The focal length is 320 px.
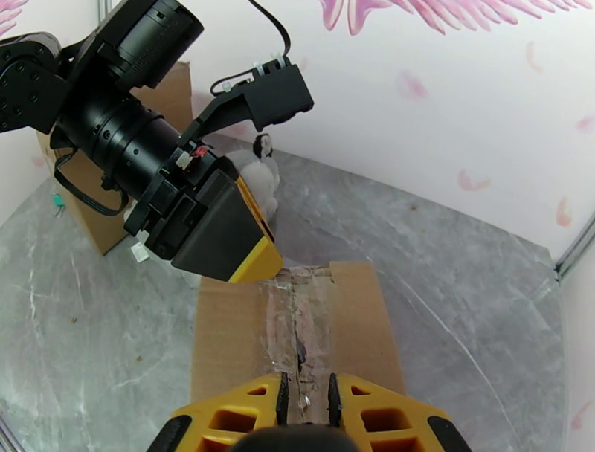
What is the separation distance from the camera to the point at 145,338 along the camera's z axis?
32.6cm

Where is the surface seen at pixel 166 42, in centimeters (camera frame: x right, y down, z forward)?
(-8.8, -11.6, 15.3)

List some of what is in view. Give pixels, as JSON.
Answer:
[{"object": "small teal scrap", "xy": [57, 198]}]

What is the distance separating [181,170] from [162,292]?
260 millimetres

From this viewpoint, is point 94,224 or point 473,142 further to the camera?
point 473,142

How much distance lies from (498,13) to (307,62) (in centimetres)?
34.4

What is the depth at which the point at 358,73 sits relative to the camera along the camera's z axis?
0.47 meters

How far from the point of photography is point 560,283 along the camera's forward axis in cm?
49.7

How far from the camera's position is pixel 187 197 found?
6.43 inches

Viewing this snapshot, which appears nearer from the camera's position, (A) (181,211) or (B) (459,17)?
(A) (181,211)

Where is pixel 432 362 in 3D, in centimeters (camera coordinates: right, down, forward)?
(15.9, 16.9, 34.6)

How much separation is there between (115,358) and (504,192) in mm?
675

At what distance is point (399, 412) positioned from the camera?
6.5 cm

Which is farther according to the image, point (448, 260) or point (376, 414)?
point (448, 260)

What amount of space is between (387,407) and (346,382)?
0.02 meters

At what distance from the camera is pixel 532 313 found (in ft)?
1.33

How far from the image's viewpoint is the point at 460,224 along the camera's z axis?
53.5cm

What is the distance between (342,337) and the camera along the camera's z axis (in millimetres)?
194
